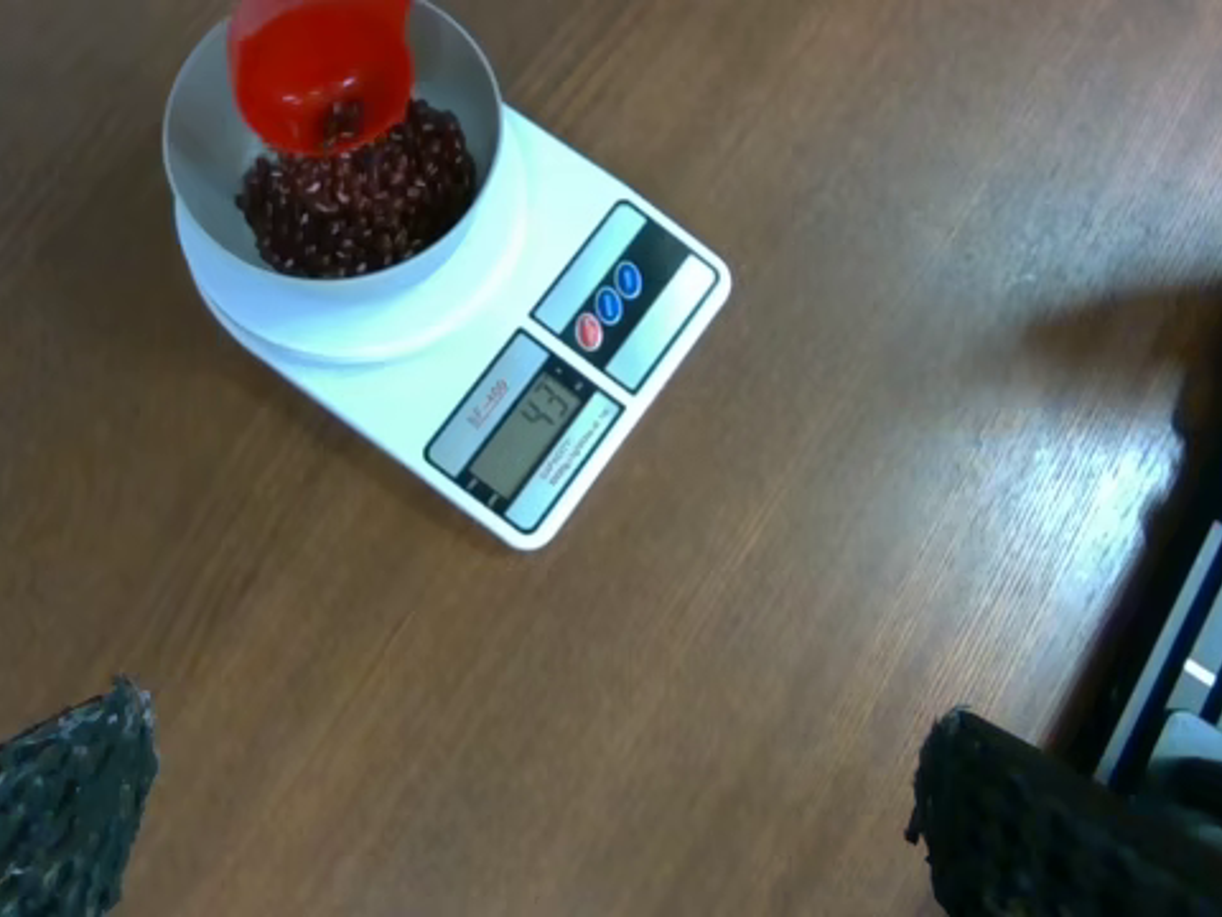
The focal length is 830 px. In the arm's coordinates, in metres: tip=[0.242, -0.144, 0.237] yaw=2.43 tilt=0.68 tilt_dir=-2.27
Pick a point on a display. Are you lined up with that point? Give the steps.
Display: at (528, 434)
Going straight down, the gripper lands at: (550, 675)
Offset right in the image: about -0.009 m
Offset up in the image: about 0.096 m
Image right, in the arm's axes = (cos(yaw), sin(yaw)) = (cos(2.43), sin(2.43)) = (-0.757, 0.653)
Image up, in the arm's axes = (-sin(yaw), cos(yaw)) = (-0.653, -0.757)
Move = offset right * image right + offset up * image up = -0.009 * (-0.757, 0.653) + 0.096 * (-0.653, -0.757) = (-0.056, -0.079) m
Target = tip + move = (0.242, -0.144) + (-0.056, -0.079) = (0.186, -0.223) m
Length of the move = sqrt((-0.056)^2 + (-0.079)^2) = 0.097 m
Lined up (within 0.02 m)? 0.097 >= 0.02, so no
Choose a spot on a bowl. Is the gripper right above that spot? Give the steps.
Bowl: at (210, 143)
Going straight down, the gripper lands at: (550, 675)
Offset right in the image: about -0.131 m
Offset up in the image: about 0.198 m
Image right, in the arm's axes = (cos(yaw), sin(yaw)) = (cos(2.43), sin(2.43)) = (-0.757, 0.653)
Image up, in the arm's axes = (-sin(yaw), cos(yaw)) = (-0.653, -0.757)
Move = offset right * image right + offset up * image up = -0.131 * (-0.757, 0.653) + 0.198 * (-0.653, -0.757) = (-0.030, -0.235) m
Target = tip + move = (0.242, -0.144) + (-0.030, -0.235) = (0.212, -0.379) m
Length of the move = sqrt((-0.030)^2 + (-0.235)^2) = 0.237 m
Lined up (within 0.02 m)? 0.237 >= 0.02, so no
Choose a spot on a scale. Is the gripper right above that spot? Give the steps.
Scale: at (492, 368)
Going straight down, the gripper lands at: (550, 675)
Offset right in the image: about -0.023 m
Offset up in the image: about 0.124 m
Image right, in the arm's axes = (cos(yaw), sin(yaw)) = (cos(2.43), sin(2.43)) = (-0.757, 0.653)
Image up, in the arm's axes = (-sin(yaw), cos(yaw)) = (-0.653, -0.757)
Move = offset right * image right + offset up * image up = -0.023 * (-0.757, 0.653) + 0.124 * (-0.653, -0.757) = (-0.064, -0.109) m
Target = tip + move = (0.242, -0.144) + (-0.064, -0.109) = (0.178, -0.253) m
Length of the move = sqrt((-0.064)^2 + (-0.109)^2) = 0.126 m
Lined up (within 0.02 m)? 0.126 >= 0.02, so no
